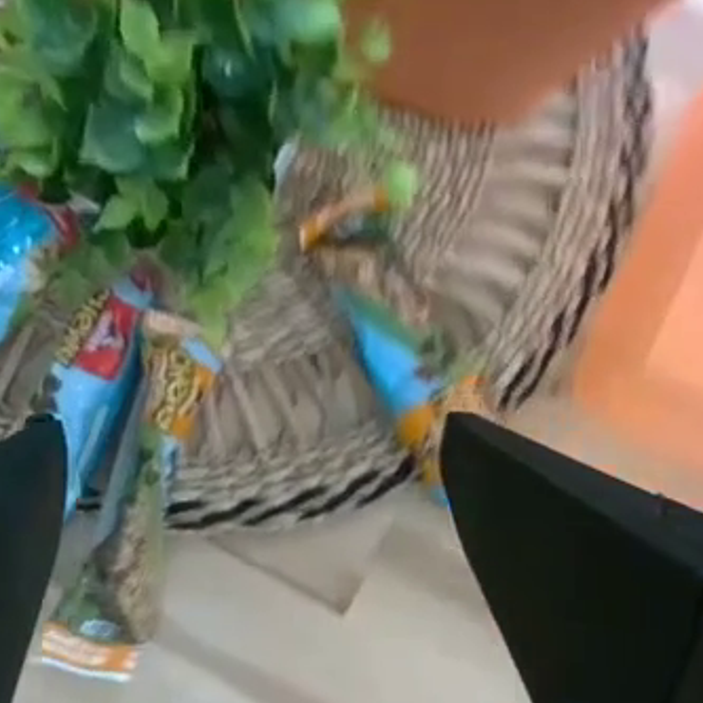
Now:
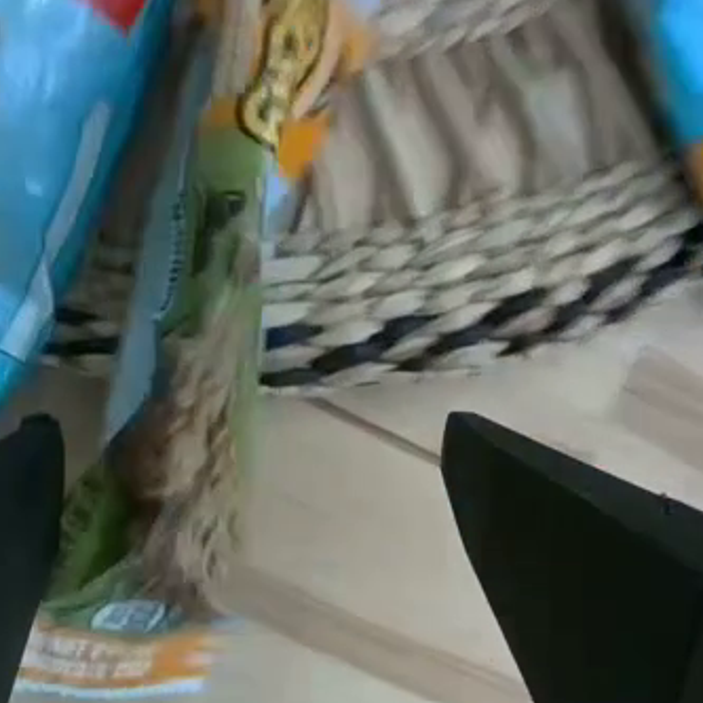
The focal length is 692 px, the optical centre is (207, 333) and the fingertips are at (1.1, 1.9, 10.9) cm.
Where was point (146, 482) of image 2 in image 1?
[107, 563]
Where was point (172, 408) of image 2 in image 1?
[122, 533]
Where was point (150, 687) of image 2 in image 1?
[104, 673]
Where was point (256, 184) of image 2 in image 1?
[158, 447]
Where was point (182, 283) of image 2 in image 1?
[129, 483]
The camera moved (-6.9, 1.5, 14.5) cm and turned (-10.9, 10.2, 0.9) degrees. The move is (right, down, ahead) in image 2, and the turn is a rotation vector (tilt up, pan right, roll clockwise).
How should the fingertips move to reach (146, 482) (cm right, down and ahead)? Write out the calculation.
In image 1: (107, 563)
Lens distortion: small
Corrected for the turn = (107, 563) rotated by (10.9, -10.2, -0.9) degrees = (-14, 432)
Parallax in x = -14 - 146 = -160 px
Pixels from centre = -14 - 207 = -221 px
Depth = (focal length * move right - pixels from centre * move ahead) / parallax = (692 * (-6.9) - (-221) * 14.5) / (-160) = (-4774.8 - (-3204.5)) / (-160) = -1570.3 / (-160) = 9.8 cm
Right of the camera = (x - centre x) * depth / focal length = (146 - 207) * 9.8 / 692 = -0.9 cm
Down from the camera = (y - centre y) * depth / focal length = (482 - 333) * 9.8 / 692 = 2.1 cm
From the fingertips = (right, down, depth) - fingertips = (-0.9, 2.1, 9.8) - (1.1, 1.9, 10.9) = (-2.0, 0.2, -1.1) cm
Would the fingertips close on that exact spot? yes
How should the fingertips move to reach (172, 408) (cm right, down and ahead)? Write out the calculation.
In image 1: (122, 533)
Lens distortion: small
Corrected for the turn = (122, 533) rotated by (10.9, -10.2, -0.9) degrees = (0, 403)
Parallax in x = 0 - 172 = -172 px
Pixels from centre = 0 - 207 = -207 px
Depth = (focal length * move right - pixels from centre * move ahead) / parallax = (692 * (-6.9) - (-207) * 14.5) / (-172) = (-4774.8 - (-3001.5)) / (-172) = -1773.3 / (-172) = 10.3 cm
Right of the camera = (x - centre x) * depth / focal length = (172 - 207) * 10.3 / 692 = -0.5 cm
Down from the camera = (y - centre y) * depth / focal length = (408 - 333) * 10.3 / 692 = 1.1 cm
From the fingertips = (right, down, depth) - fingertips = (-0.5, 1.1, 10.3) - (1.1, 1.9, 10.9) = (-1.6, -0.8, -0.6) cm
Would the fingertips close on that exact spot? yes
